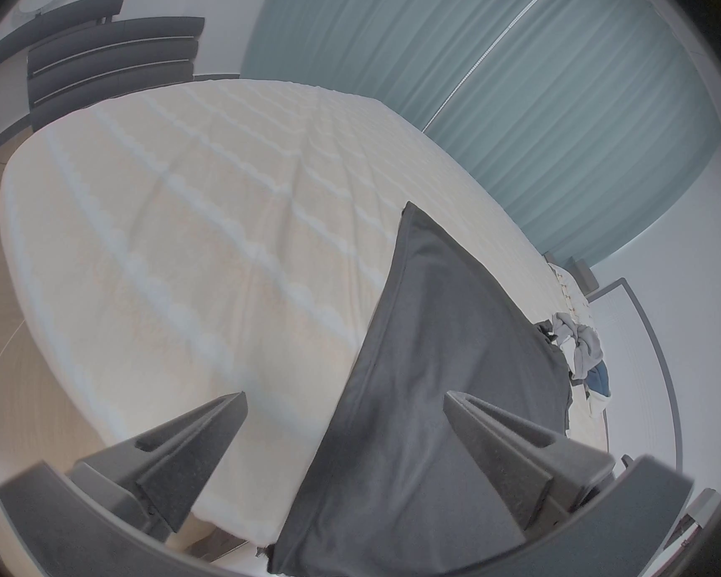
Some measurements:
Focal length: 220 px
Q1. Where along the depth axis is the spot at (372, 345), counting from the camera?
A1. 17.3 cm

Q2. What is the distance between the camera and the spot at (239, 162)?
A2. 20.0 cm

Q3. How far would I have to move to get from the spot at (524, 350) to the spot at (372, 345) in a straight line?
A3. 33.8 cm

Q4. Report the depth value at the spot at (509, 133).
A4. 104.5 cm

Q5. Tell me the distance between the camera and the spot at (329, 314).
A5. 17.2 cm

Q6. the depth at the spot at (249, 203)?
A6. 17.9 cm

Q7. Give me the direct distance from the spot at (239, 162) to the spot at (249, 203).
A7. 7.3 cm

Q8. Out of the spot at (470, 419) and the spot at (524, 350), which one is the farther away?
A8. the spot at (524, 350)

